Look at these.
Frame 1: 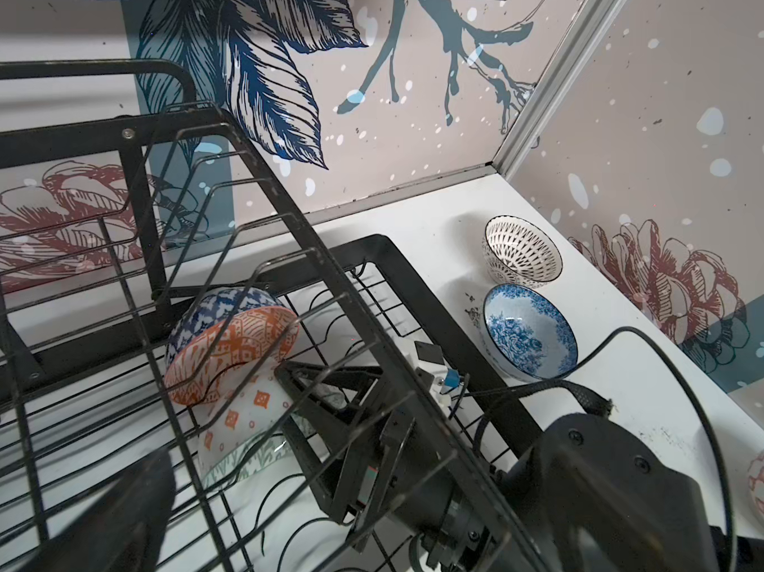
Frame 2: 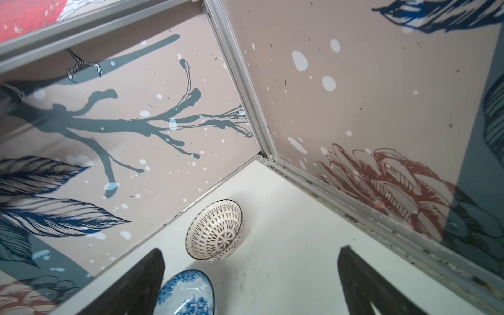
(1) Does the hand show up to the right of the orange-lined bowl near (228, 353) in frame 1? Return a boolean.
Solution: true
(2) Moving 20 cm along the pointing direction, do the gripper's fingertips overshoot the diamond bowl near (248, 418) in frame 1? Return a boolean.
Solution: true
